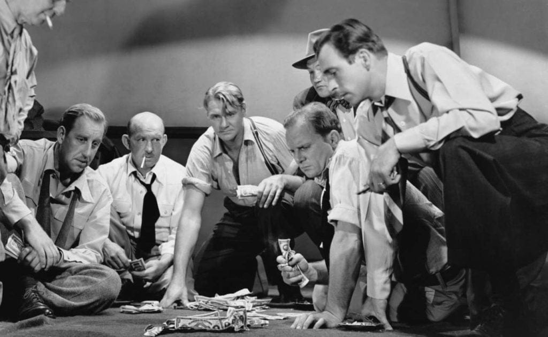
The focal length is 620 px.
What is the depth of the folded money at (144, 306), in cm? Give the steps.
Edge pixels: (119, 308), (161, 306)
True size ≈ 18.1 cm
Apparent size = √((161 - 119)² + (308 - 306)²) = 42 px
Depth = focal length × true size / apparent size = 620 × 18.1 / 42 = 267.2 cm
